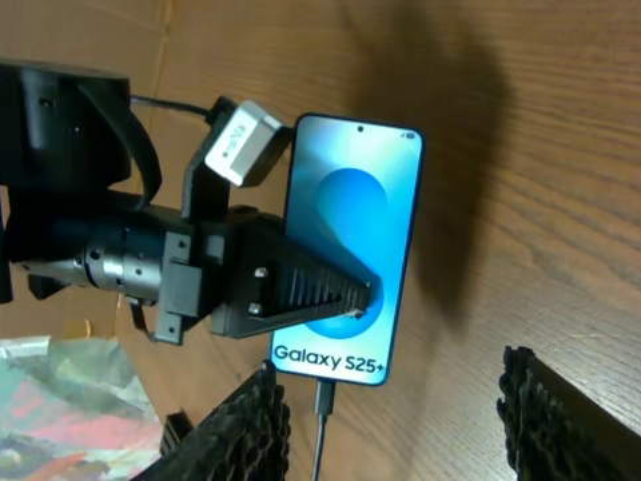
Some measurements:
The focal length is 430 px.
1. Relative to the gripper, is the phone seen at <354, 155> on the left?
yes
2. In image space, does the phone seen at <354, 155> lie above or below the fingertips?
above
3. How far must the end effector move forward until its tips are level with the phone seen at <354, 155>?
6.5 in
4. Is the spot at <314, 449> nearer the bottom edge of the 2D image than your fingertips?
yes
